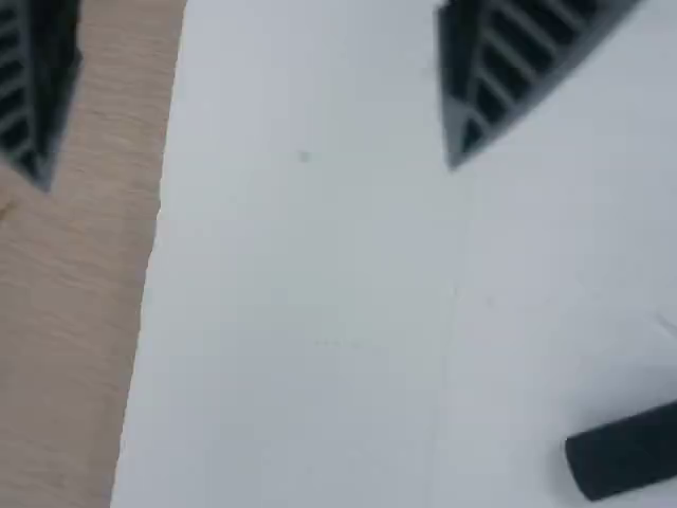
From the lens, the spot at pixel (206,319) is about 26 cm away.
